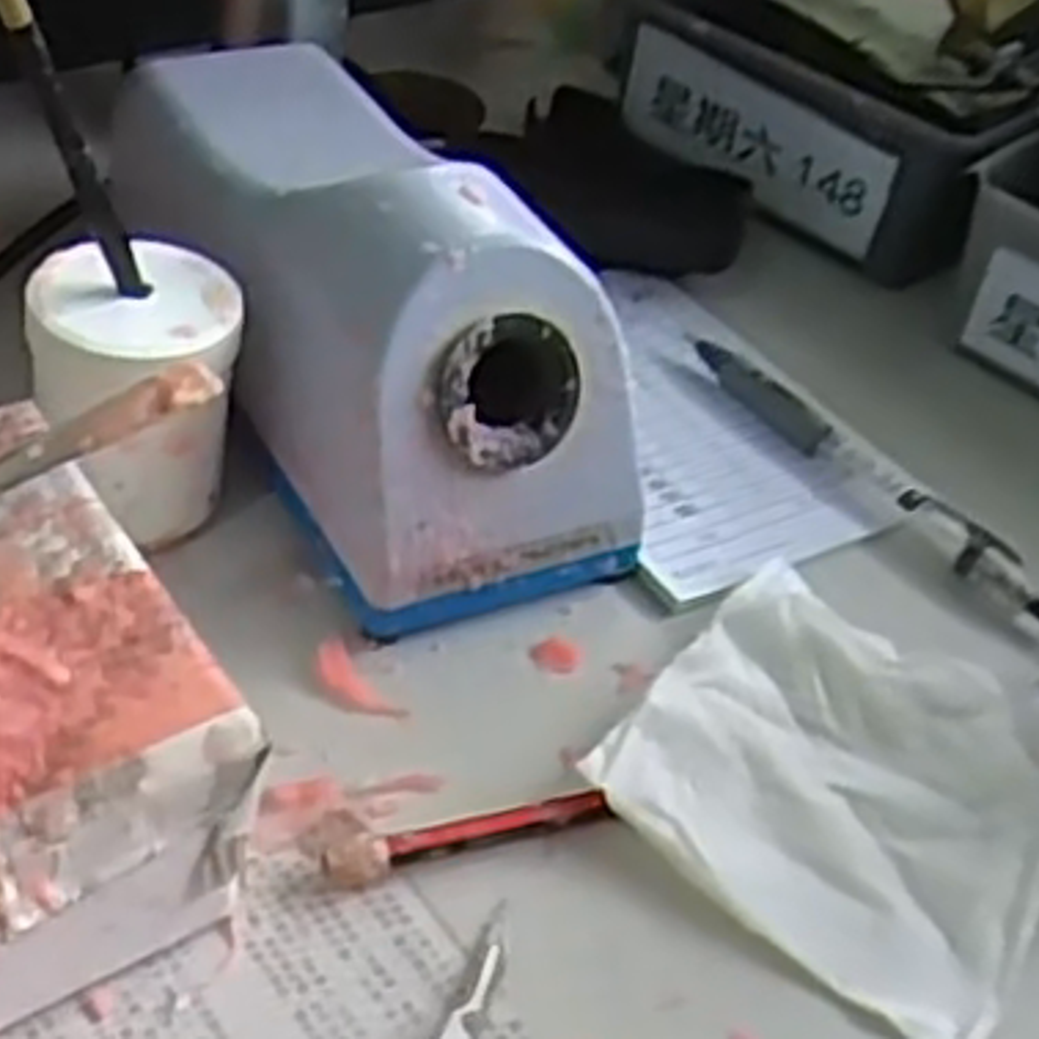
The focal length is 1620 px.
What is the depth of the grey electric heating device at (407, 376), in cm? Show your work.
Endpoints: (235, 48), (556, 590)
Real size: about 18.7 cm
Size in pixels = sqrt((556 - 235)^2 + (590 - 48)^2) = 630 px
Depth = focal length * real size / size in pixels = 1620 * 18.7 / 630 = 48.1 cm
